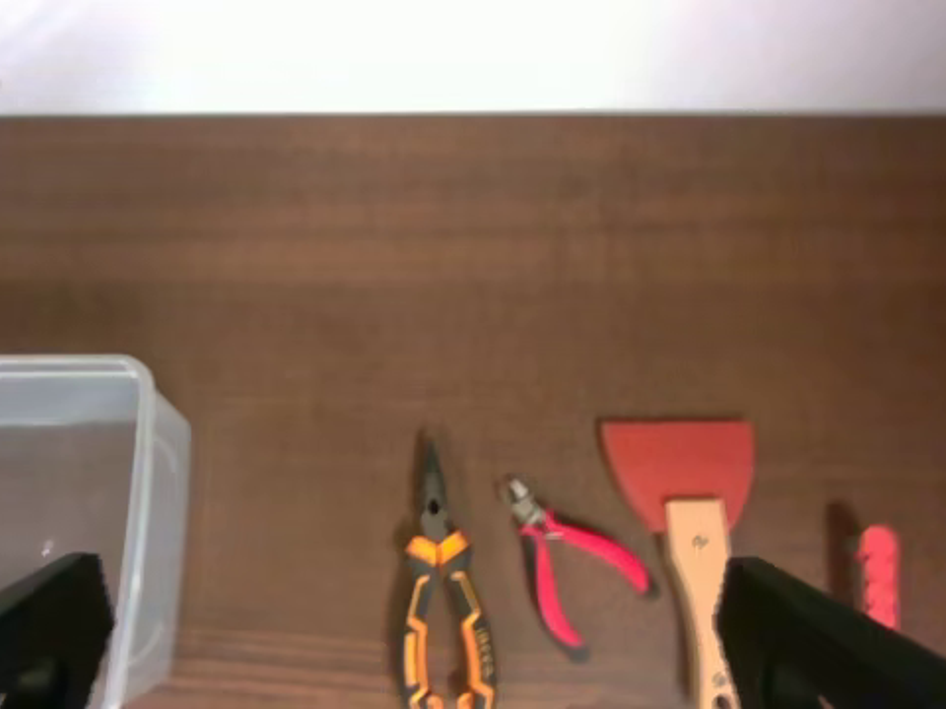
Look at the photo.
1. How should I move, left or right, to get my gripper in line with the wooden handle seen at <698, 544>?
right
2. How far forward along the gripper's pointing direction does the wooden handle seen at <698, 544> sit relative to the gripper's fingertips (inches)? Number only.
9.1
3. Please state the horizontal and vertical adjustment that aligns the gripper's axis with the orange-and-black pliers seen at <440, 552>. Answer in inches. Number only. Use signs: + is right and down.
(0.8, 7.8)
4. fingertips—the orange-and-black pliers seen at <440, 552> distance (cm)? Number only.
30.5
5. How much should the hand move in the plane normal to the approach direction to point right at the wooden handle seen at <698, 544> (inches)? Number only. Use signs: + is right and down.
(6.9, 7.6)
